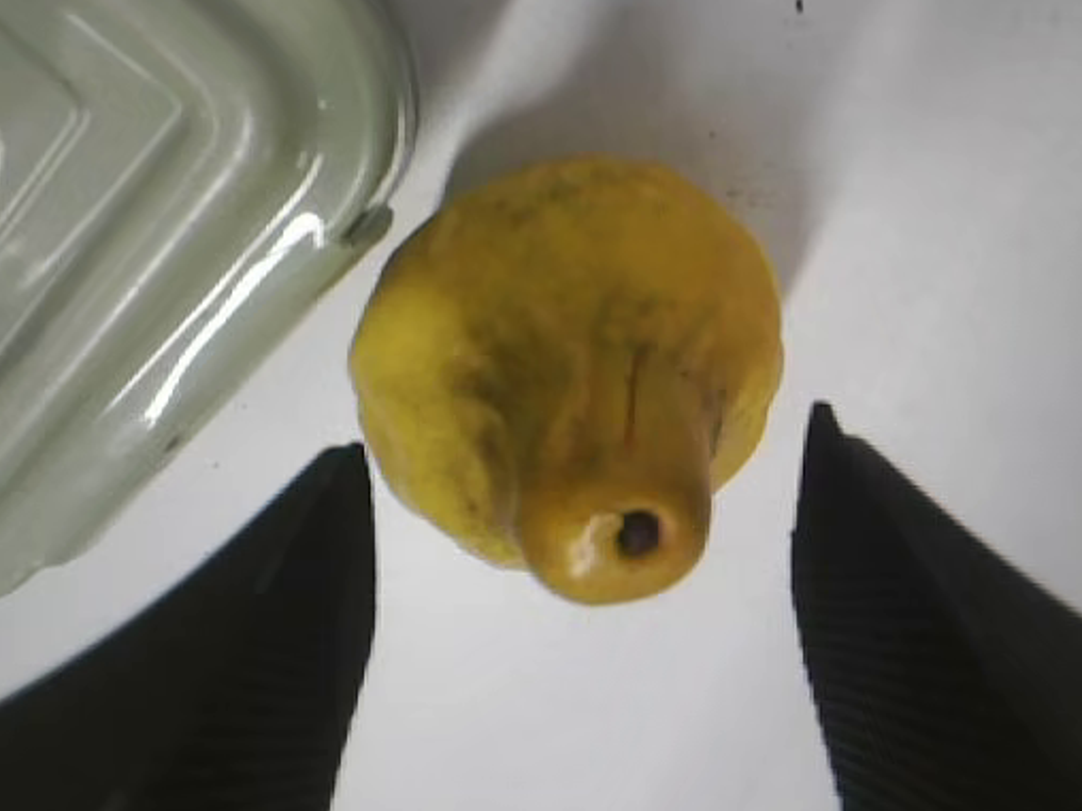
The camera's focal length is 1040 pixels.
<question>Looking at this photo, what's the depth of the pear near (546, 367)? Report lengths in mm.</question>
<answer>143 millimetres</answer>
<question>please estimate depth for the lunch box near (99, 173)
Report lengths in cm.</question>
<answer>14.4 centimetres</answer>
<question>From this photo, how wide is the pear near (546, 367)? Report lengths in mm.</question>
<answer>66 millimetres</answer>
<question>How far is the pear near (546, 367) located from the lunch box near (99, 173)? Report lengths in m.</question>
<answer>0.067 metres</answer>
